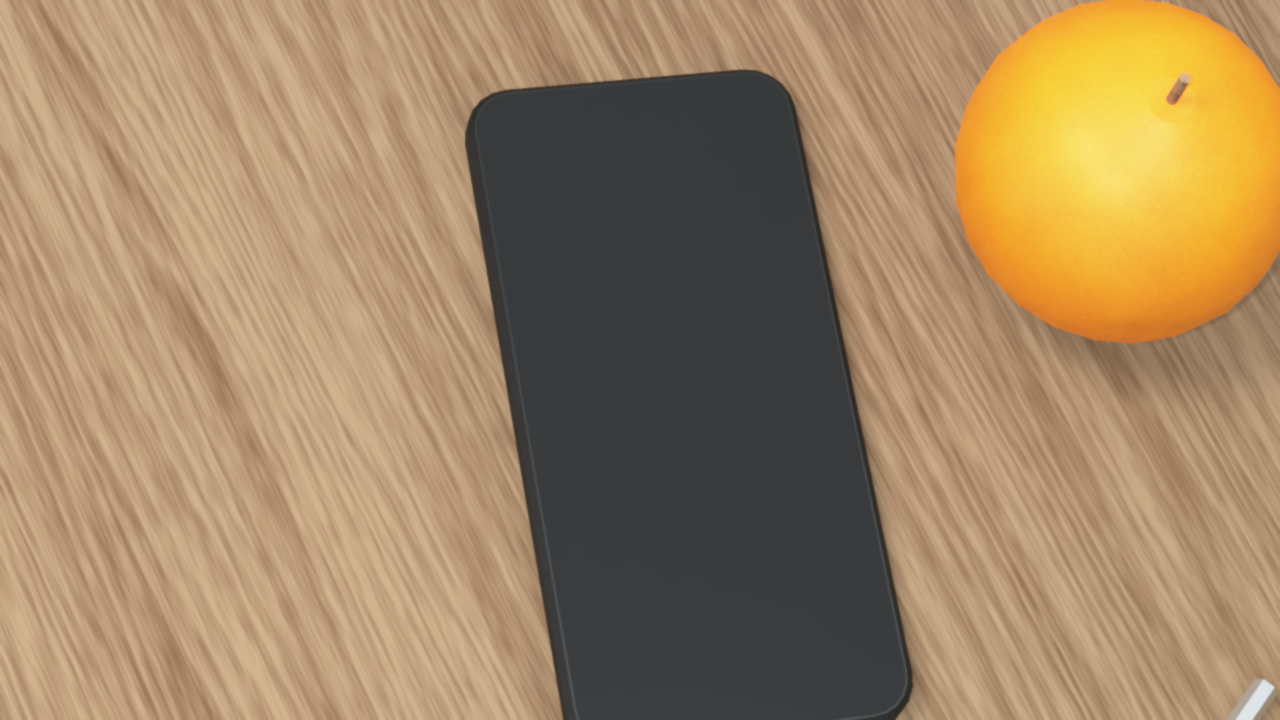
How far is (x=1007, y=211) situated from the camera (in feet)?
2.637

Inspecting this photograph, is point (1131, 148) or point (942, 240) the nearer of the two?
point (1131, 148)

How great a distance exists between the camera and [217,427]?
2.649 feet

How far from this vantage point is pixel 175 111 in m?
0.835

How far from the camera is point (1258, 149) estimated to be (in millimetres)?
799

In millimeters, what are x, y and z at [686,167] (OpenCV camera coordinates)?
(10, -43, 840)

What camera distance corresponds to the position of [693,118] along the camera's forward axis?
0.845m

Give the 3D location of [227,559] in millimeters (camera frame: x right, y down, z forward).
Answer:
(-88, 42, 796)

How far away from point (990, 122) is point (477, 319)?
12.1 cm

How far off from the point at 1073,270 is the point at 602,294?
10.4 centimetres

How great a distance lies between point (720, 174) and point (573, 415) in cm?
6.9

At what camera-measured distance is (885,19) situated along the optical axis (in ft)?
2.861

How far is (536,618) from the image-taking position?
2.630 ft

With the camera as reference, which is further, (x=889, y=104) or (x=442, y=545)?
(x=889, y=104)

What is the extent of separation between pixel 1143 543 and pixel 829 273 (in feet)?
0.302

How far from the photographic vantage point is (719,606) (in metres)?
0.800
